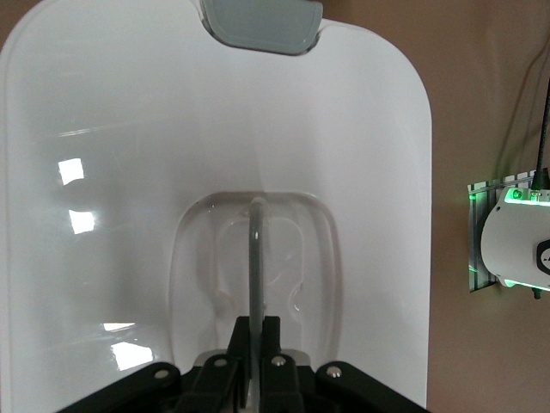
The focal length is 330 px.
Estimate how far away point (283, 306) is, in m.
0.215
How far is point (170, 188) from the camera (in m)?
0.201
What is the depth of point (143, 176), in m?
0.196
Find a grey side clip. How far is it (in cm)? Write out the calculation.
Location: (276, 26)
Edge pixels: (207, 27), (318, 27)
Apparent size = 318 - 207 = 111 px
True size ≈ 6.7 cm
Distance = focal length * true size / apparent size = 330 * 6.7 / 111 = 19.9 cm
